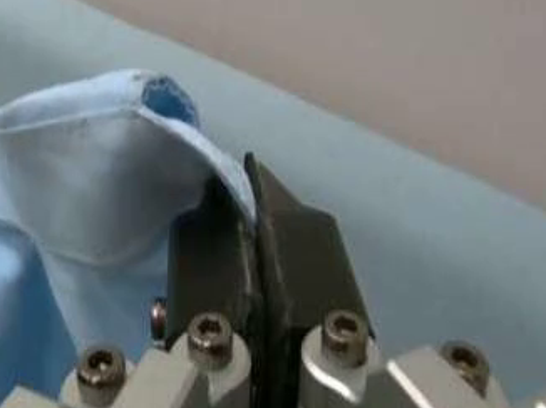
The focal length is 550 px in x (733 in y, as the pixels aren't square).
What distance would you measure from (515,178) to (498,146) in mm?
32

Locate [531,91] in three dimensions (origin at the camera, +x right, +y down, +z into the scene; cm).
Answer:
(26.5, -8.8, 61.0)

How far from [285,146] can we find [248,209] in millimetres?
519

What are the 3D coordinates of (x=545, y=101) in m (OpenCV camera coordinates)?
(0.278, -0.080, 0.608)

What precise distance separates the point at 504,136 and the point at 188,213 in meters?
0.579

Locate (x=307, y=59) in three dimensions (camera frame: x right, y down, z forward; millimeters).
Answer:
(40, -136, 696)

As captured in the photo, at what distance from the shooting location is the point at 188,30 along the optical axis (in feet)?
2.434

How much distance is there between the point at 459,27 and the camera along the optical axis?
61.6cm

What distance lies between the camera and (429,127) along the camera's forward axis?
26.13 inches

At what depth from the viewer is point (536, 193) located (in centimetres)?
64.0

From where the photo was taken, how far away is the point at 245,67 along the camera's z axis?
73.1cm

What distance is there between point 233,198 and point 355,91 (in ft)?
1.900

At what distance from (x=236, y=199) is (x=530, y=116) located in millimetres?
570

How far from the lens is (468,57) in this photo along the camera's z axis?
2.044ft

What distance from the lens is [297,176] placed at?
0.612 m

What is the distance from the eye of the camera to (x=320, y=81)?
0.698 m

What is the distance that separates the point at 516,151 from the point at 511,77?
0.062 m

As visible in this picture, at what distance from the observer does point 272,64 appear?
715mm
